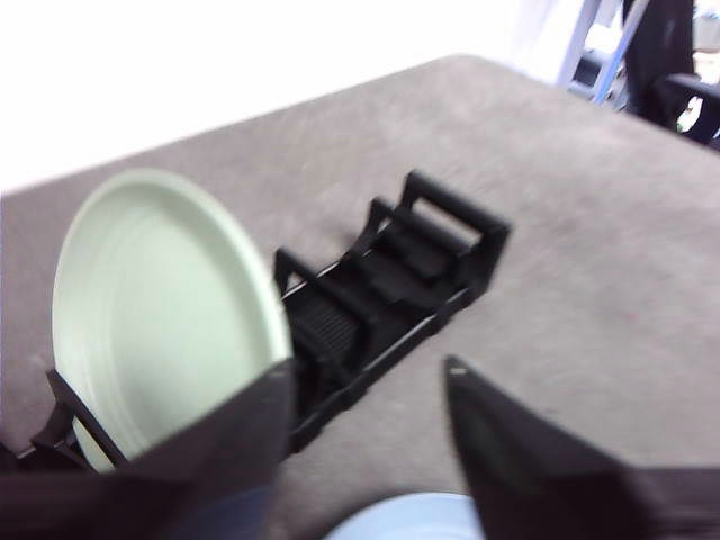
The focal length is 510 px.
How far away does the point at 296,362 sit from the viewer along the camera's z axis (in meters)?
0.339

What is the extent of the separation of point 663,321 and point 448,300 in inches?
8.58

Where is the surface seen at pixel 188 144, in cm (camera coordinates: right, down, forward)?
(-22.1, -15.5, 62.8)

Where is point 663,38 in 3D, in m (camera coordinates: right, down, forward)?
(0.818, -0.646, 1.423)

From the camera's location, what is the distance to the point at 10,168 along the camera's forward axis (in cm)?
51.0

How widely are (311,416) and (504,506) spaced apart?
27.5 centimetres

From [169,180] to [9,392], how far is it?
0.740 feet

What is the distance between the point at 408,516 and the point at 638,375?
0.250 m

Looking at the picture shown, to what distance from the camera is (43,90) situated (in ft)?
1.620

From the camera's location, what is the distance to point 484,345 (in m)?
0.446

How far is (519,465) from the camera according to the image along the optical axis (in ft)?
0.278

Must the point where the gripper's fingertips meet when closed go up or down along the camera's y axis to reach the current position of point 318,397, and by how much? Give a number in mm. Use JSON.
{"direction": "down", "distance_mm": 62}

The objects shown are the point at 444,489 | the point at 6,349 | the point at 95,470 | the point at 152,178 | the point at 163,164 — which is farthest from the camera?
the point at 163,164

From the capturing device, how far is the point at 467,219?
1.513 ft

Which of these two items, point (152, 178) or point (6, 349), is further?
point (6, 349)

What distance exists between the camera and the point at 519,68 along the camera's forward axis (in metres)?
1.214

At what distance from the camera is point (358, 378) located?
1.247 ft

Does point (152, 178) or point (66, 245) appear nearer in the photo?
point (152, 178)

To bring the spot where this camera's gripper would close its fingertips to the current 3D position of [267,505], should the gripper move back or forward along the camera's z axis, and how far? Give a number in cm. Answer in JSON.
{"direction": "back", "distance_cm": 2.4}

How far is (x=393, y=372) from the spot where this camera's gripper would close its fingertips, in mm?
287

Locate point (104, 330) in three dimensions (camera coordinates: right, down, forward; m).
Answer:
(-0.169, 0.038, 0.328)

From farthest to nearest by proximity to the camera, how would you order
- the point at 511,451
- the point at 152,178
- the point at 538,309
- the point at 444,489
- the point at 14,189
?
the point at 14,189 → the point at 538,309 → the point at 444,489 → the point at 152,178 → the point at 511,451

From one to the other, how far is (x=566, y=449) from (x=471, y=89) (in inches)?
33.68

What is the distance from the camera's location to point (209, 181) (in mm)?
579

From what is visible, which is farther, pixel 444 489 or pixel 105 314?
pixel 444 489

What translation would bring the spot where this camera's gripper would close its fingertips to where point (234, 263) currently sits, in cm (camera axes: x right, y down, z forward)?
(-6.4, -3.0, 11.3)

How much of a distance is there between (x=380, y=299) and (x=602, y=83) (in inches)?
39.82
